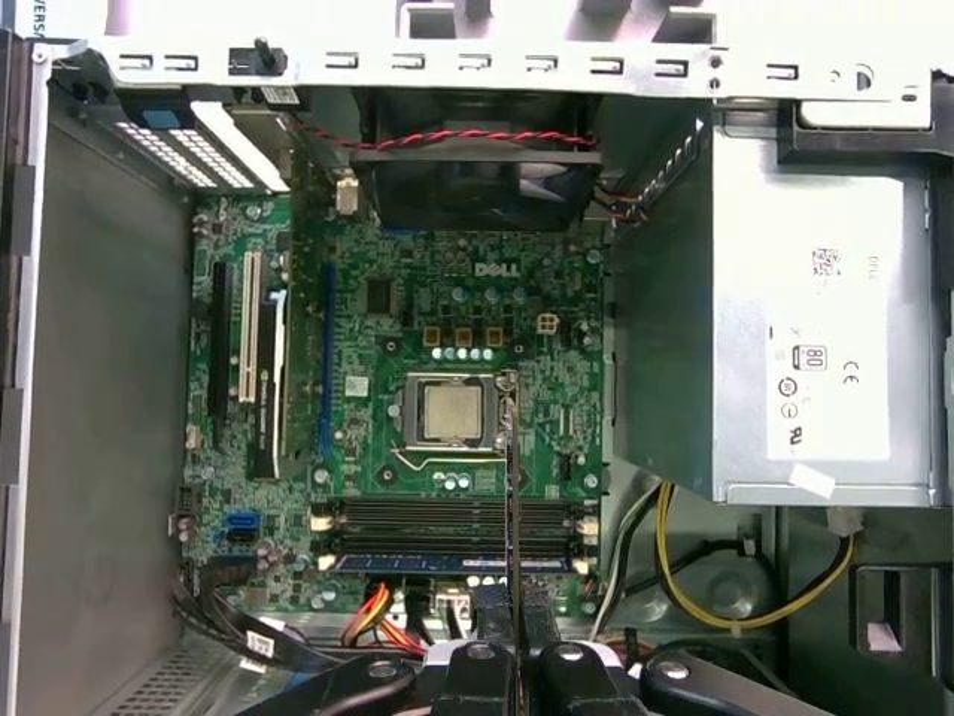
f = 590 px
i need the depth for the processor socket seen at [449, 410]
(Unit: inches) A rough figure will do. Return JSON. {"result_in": 13}
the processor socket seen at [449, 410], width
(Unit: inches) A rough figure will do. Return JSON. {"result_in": 2}
